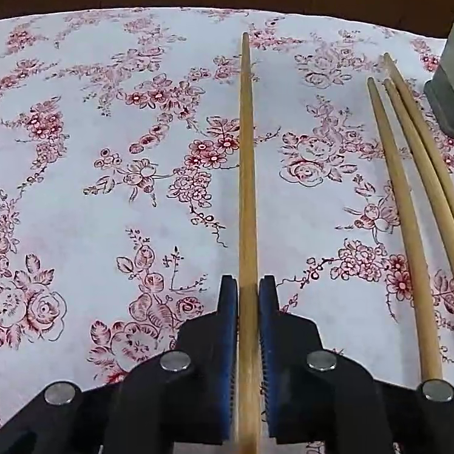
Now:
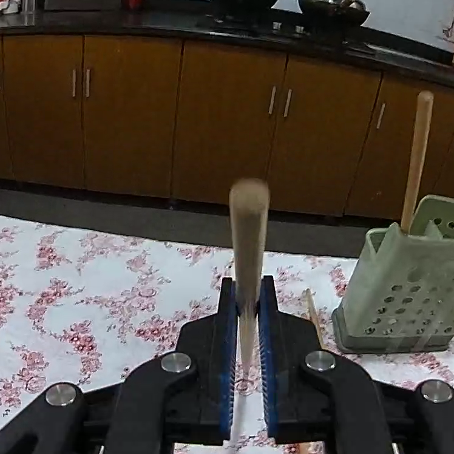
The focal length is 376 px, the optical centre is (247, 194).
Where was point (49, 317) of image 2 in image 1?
[4, 103]
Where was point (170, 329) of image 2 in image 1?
[181, 91]
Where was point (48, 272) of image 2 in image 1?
[16, 55]
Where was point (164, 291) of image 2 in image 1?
[175, 49]
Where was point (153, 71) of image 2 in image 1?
out of view
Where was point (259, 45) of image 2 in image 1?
out of view
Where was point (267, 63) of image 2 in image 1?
out of view
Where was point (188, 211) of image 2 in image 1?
hidden
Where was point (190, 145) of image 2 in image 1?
out of view
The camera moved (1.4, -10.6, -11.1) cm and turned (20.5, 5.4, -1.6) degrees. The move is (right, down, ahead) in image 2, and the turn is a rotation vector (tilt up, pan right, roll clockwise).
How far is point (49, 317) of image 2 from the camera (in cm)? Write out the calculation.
Same point in image 1: (4, 103)
Lens distortion: too large to triangulate
Estimated depth ≈ 29.8 cm
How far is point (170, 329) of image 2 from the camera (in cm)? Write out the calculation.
Same point in image 1: (181, 91)
Lens distortion: too large to triangulate
Estimated depth ≈ 31.6 cm
